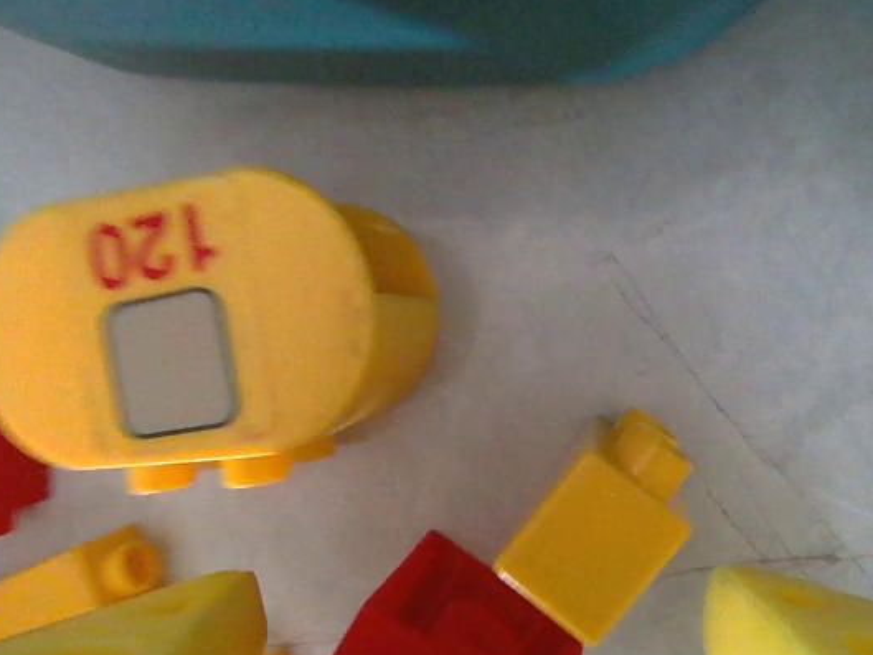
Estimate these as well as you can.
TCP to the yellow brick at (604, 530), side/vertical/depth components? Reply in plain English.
The arm brings its fingertips to the yellow brick at (604, 530) by translating the gripper 1.4 centimeters right, 2.1 centimeters up and 0.9 centimeters back.
